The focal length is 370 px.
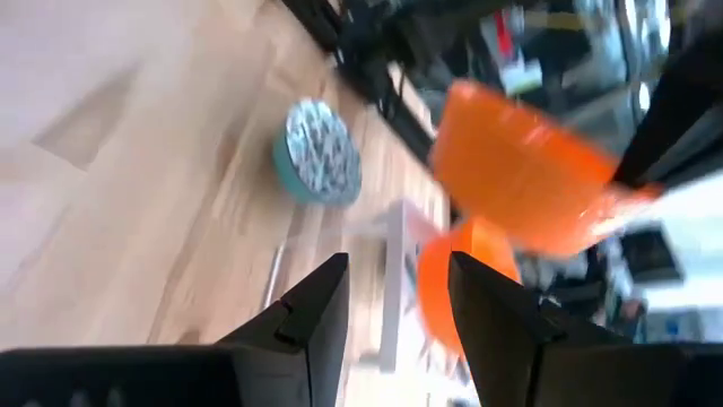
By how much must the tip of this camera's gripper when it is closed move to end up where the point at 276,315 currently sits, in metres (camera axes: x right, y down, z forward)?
(-0.027, 0.001, -0.043)

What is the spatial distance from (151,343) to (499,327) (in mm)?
268

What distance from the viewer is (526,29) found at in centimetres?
247.8

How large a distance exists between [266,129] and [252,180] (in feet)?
0.228

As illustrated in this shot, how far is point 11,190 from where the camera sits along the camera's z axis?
0.216 m

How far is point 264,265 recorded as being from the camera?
0.358m

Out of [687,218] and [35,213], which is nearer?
[35,213]

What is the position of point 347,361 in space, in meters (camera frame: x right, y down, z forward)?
(-0.024, 0.178, 0.418)

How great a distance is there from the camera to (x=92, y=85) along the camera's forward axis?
268 millimetres

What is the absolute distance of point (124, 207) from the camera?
0.870 ft

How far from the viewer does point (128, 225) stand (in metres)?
0.264

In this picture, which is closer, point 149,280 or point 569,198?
point 569,198

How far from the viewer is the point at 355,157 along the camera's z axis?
44.5 centimetres

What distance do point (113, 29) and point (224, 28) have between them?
124 millimetres

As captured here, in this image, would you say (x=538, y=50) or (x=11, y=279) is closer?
(x=11, y=279)

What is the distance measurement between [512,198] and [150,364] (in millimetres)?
158

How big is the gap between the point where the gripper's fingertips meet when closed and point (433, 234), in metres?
0.221

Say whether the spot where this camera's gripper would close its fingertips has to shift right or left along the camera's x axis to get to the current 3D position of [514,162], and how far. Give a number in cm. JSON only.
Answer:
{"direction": "right", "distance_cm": 5.3}

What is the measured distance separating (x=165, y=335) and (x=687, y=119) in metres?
0.342

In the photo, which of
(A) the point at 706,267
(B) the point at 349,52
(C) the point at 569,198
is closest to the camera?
(C) the point at 569,198

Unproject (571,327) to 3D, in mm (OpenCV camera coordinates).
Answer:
(35, 21, 62)

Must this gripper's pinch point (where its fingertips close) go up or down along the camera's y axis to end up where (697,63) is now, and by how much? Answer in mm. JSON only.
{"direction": "up", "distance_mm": 82}

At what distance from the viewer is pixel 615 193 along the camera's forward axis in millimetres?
158

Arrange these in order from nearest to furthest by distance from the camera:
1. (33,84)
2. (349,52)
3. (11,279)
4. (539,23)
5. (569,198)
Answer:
1. (569,198)
2. (11,279)
3. (33,84)
4. (349,52)
5. (539,23)

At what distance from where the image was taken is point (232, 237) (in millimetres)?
334

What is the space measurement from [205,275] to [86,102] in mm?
155

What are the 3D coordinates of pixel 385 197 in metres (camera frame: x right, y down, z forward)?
(0.028, -0.013, 0.591)
